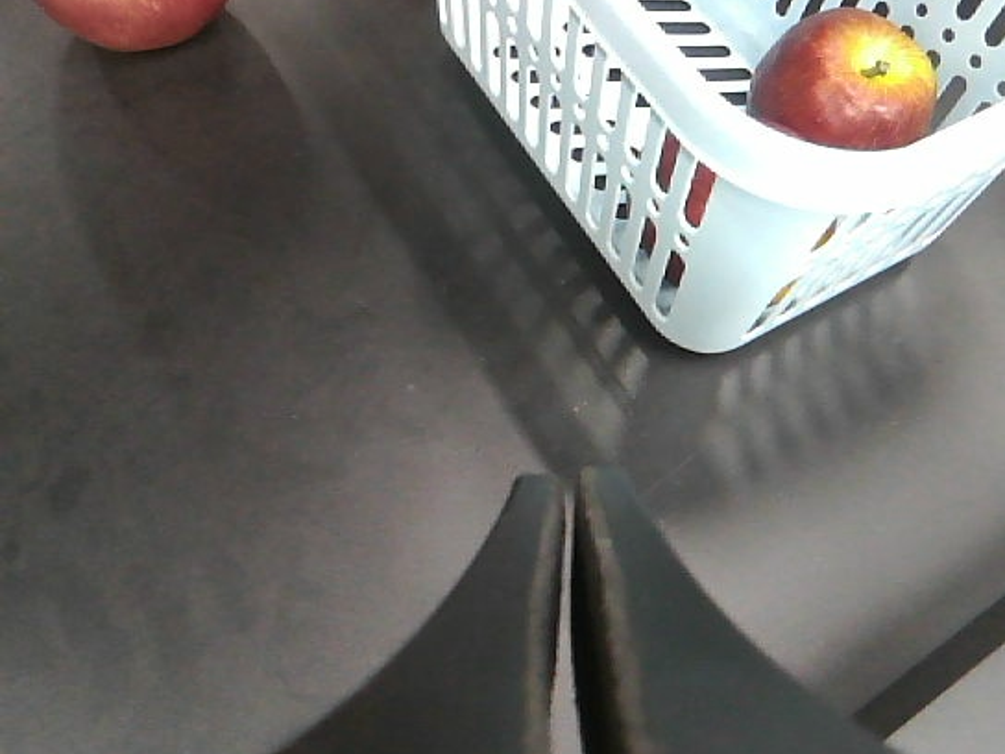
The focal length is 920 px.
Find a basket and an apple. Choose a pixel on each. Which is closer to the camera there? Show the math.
Basket: at (614, 23), depth: about 26.1 cm
Apple: at (843, 82), depth: about 35.4 cm
Depths: 26.1 < 35.4
Answer: basket
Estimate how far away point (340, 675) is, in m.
0.29
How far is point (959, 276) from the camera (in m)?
0.41
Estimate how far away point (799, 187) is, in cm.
24.0
